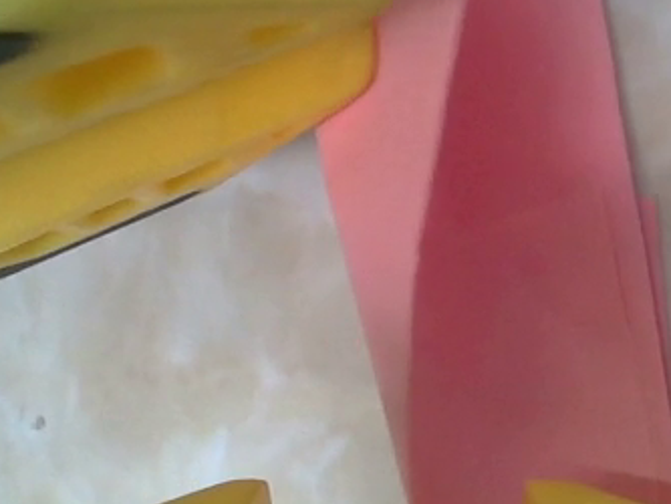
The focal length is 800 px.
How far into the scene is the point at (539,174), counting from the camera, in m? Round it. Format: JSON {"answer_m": 0.11}
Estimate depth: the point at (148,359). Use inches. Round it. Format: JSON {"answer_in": 7}
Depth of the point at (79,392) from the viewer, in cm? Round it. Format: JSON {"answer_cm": 19}
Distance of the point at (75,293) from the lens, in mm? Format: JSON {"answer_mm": 201}
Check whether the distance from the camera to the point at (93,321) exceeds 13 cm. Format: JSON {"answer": true}
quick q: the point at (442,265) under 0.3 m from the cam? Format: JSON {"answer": true}
